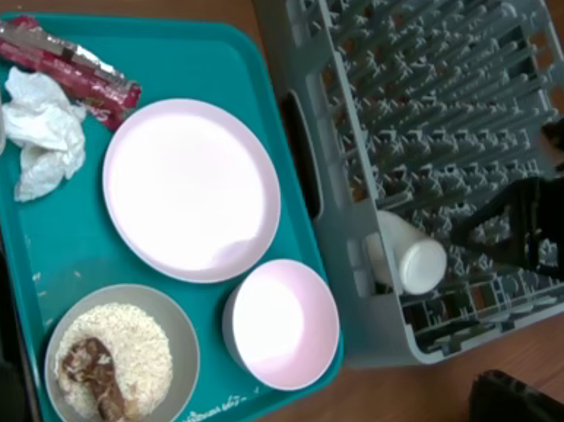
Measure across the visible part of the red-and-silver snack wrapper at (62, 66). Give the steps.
Real span ~ 3.8 cm
Endpoints: (54, 79), (77, 43)
Span in the image = sqrt((77 - 54)**2 + (79 - 43)**2) = 43 px
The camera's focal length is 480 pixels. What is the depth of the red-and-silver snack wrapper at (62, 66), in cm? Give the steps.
Distance from the camera = focal length * real span / span in the image = 480 * 3.8 / 43 = 42.4 cm
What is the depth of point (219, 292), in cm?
47.0
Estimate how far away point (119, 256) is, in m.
0.429
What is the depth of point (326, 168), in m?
0.517
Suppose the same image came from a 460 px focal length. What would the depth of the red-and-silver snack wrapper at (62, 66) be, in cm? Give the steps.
Distance from the camera = focal length * real span / span in the image = 460 * 3.8 / 43 = 40.7 cm
